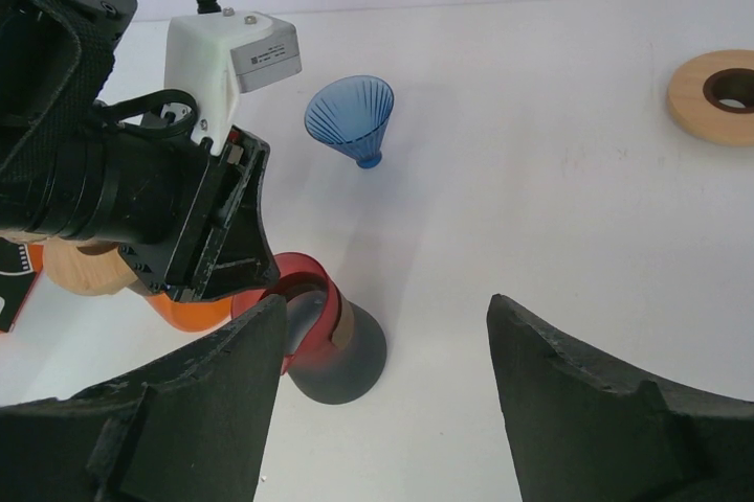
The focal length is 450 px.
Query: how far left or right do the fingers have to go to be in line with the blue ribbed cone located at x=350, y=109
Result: 4.3 cm left
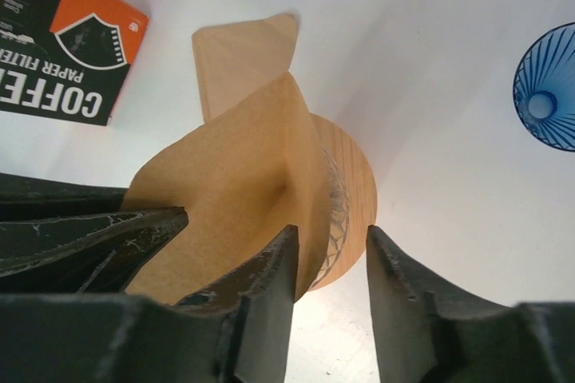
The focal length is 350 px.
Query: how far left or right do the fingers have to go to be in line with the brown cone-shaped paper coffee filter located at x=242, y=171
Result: 4.4 cm left
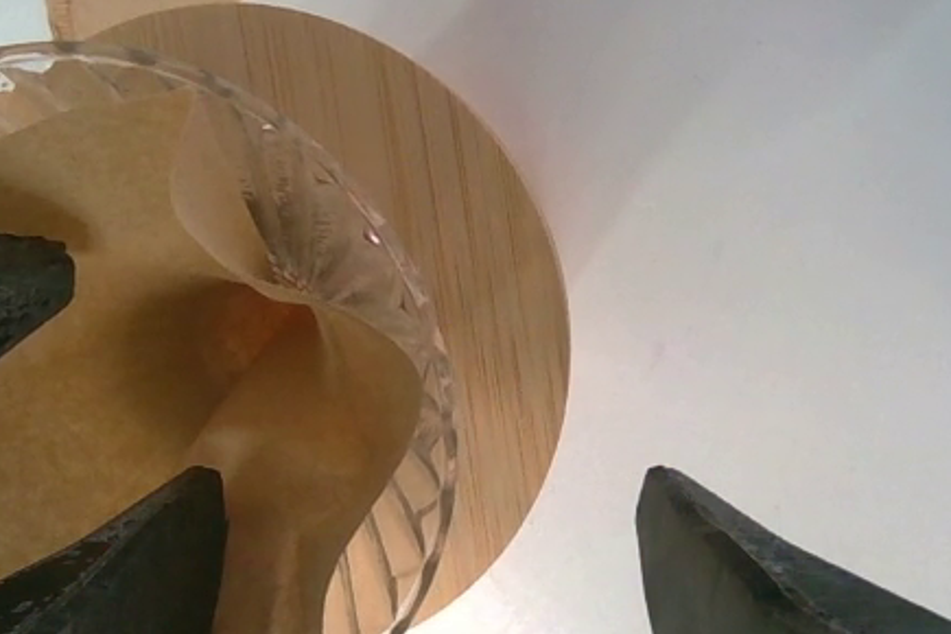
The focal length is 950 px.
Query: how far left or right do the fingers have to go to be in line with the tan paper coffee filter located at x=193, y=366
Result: 4.0 cm left
